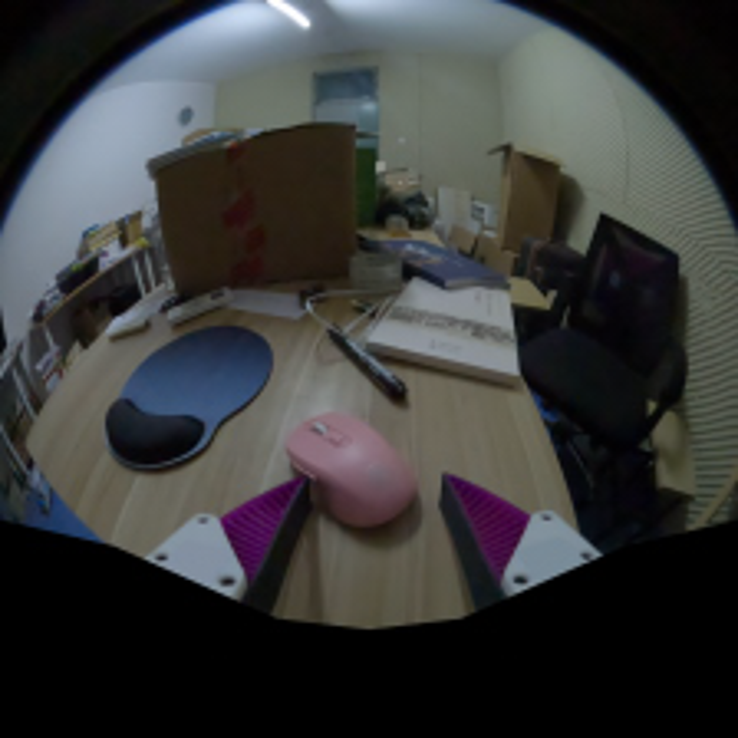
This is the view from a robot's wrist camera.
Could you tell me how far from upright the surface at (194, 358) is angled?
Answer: 90°.
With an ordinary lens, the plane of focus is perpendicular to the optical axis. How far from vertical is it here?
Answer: 38°.
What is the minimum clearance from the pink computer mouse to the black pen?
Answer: 6.6 cm.
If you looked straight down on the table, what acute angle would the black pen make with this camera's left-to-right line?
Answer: 55°.
